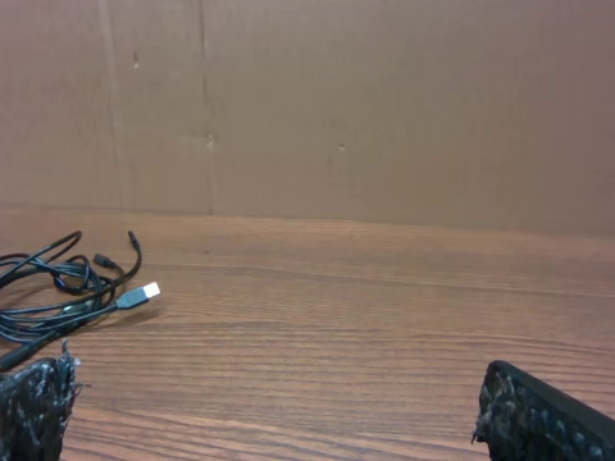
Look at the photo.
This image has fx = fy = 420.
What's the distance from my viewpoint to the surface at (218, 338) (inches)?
About 15.1 in from the camera.
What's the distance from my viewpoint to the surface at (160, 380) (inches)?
About 13.1 in from the camera.
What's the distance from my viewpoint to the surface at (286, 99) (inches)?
About 22.5 in from the camera.
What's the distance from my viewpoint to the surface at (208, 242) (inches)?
About 22.0 in from the camera.
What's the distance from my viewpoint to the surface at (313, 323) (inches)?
About 16.2 in from the camera.
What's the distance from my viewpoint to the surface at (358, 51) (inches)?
About 21.4 in from the camera.
